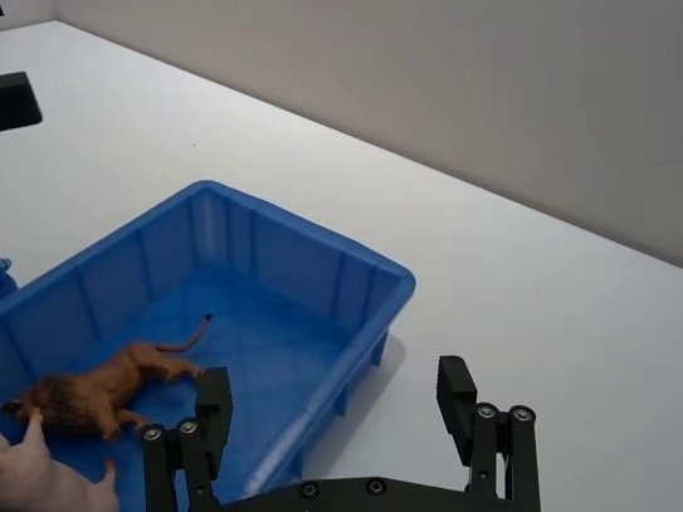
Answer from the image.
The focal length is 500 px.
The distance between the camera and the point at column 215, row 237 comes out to 0.370 m.
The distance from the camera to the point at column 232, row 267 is 0.378 m.
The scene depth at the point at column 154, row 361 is 0.290 m.
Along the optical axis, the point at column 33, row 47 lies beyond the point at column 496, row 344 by 0.291 m.
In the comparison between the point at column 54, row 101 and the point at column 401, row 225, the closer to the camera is the point at column 401, row 225.
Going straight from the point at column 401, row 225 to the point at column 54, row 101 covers 0.426 m.
